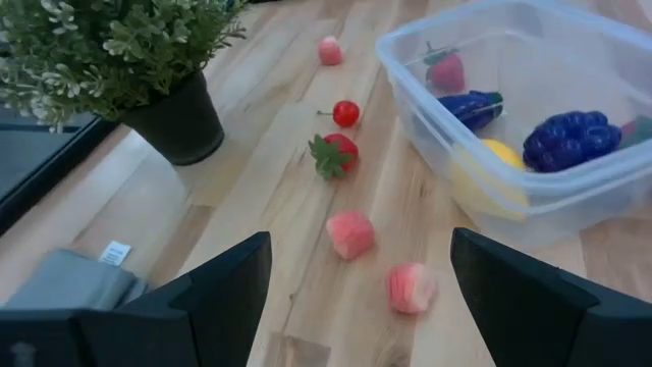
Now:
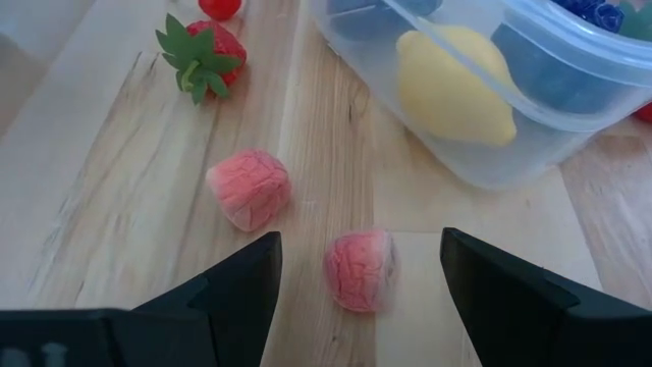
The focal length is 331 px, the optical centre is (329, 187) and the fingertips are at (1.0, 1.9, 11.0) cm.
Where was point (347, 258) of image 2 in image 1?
[397, 277]
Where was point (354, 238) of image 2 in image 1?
[403, 267]
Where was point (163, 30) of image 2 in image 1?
[312, 140]
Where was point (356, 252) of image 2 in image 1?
[402, 274]
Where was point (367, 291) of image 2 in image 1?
[406, 298]
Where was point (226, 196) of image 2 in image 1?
[335, 236]
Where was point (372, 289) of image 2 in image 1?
[409, 296]
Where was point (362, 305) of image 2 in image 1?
[404, 307]
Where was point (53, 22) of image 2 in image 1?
[255, 126]
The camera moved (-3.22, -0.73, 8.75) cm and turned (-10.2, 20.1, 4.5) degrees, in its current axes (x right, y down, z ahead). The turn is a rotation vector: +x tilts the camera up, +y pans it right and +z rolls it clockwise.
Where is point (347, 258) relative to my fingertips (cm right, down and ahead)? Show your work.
Same point in image 1: (397, 277)
Lens distortion: small
Without the rotation = (397, 277) rotated by (10.2, -20.1, -4.5) degrees = (283, 214)
Parallax in x = 283 − 347 = -64 px
Pixels from centre = 283 − 329 = -46 px
Depth = (focal length × move right − pixels from centre × move ahead) ÷ parallax = (331 × (-3.22) − (-46) × 8.75) ÷ (-64) = (-1065.82 − (-402.5)) ÷ (-64) = -663.32 ÷ (-64) = 10.4 cm
Right of the camera = (x − centre x) × depth ÷ focal length = (347 − 329) × 10.4 ÷ 331 = 0.6 cm
Down from the camera = (y − centre y) × depth ÷ focal length = (258 − 187) × 10.4 ÷ 331 = 2.2 cm
Offset = (right, down, depth) − fingertips = (0.6, 2.2, 10.4) − (1.0, 1.9, 11.0) = (-0.4, 0.3, -0.6) cm
Between the fingers? yes
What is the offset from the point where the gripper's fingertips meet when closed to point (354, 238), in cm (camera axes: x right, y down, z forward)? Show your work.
Same point in image 1: (403, 267)
Lens distortion: small
Without the rotation = (403, 267) rotated by (10.2, -20.1, -4.5) degrees = (288, 204)
Parallax in x = 288 − 354 = -66 px
Pixels from centre = 288 − 329 = -41 px
Depth = (focal length × move right − pixels from centre × move ahead) ÷ parallax = (331 × (-3.22) − (-41) × 8.75) ÷ (-66) = (-1065.82 − (-358.75)) ÷ (-66) = -707.07 ÷ (-66) = 10.7 cm
Right of the camera = (x − centre x) × depth ÷ focal length = (354 − 329) × 10.7 ÷ 331 = 0.8 cm
Down from the camera = (y − centre y) × depth ÷ focal length = (238 − 187) × 10.7 ÷ 331 = 1.6 cm
Offset = (right, down, depth) − fingertips = (0.8, 1.6, 10.7) − (1.0, 1.9, 11.0) = (-0.2, -0.3, -0.3) cm
Between the fingers? yes
